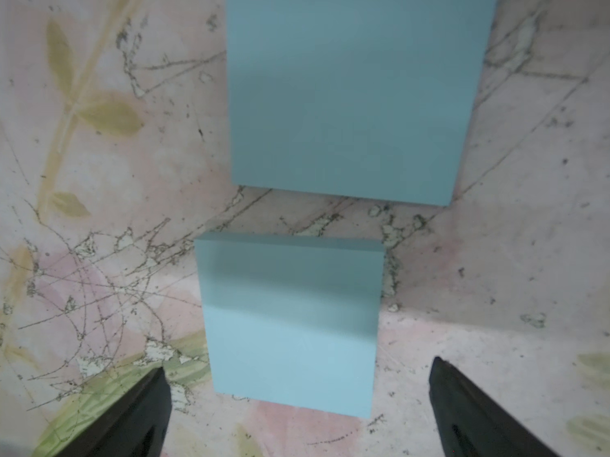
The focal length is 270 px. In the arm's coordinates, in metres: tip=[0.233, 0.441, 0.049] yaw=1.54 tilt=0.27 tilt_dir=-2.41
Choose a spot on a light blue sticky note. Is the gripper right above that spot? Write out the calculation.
Light blue sticky note: pixel (289, 292)
Going straight down, the gripper lands at: (309, 337)
Offset right in the picture: about -0.009 m
Offset up in the picture: about 0.020 m
Picture right, in the arm's axes = (cos(yaw), sin(yaw)) = (cos(1.54), sin(1.54)) = (0.031, 1.000)
Picture up, in the arm's axes = (-sin(yaw), cos(yaw)) = (-1.000, 0.031)
Move = offset right * picture right + offset up * picture up = -0.009 * (0.031, 1.000) + 0.020 * (-1.000, 0.031) = (-0.020, -0.008) m
New position = tip + move = (0.233, 0.441) + (-0.020, -0.008) = (0.213, 0.433) m
Distance to move = sqrt((-0.020)^2 + (-0.008)^2) = 0.022 m
Lined up (within 0.02 m)? 0.022 >= 0.02, so no
